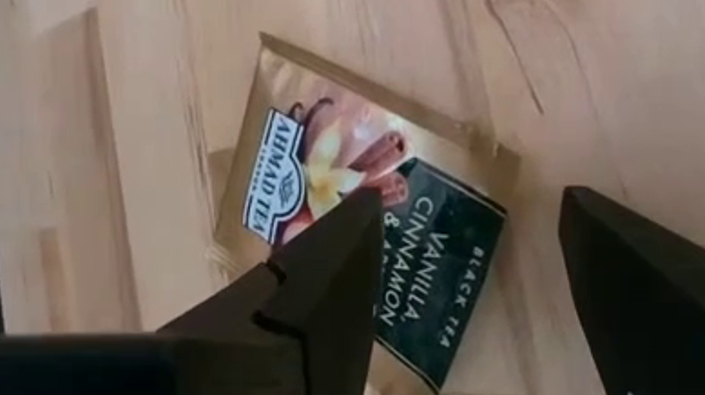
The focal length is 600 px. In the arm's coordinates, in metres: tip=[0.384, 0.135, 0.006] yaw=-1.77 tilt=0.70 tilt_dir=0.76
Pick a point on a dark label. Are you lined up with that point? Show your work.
Dark label: pixel (437, 256)
Spot straight below the gripper: (509, 204)
Error right in the image ~ -0.014 m
Error up in the image ~ -0.011 m
Image right, in the arm's axes = (cos(yaw), sin(yaw)) = (cos(-1.77), sin(-1.77)) = (-0.198, -0.980)
Image up, in the arm's axes = (-sin(yaw), cos(yaw)) = (0.980, -0.198)
Move = error right * image right + error up * image up = -0.014 * (-0.198, -0.980) + (-0.011) * (0.980, -0.198) = (-0.008, 0.016) m
Goal = tip + move = (0.384, 0.135) + (-0.008, 0.016) = (0.376, 0.151) m
Distance to move = sqrt((-0.008)**2 + 0.016**2) = 0.018 m
Lined up (within 0.02 m)? 0.018 < 0.02, so yes
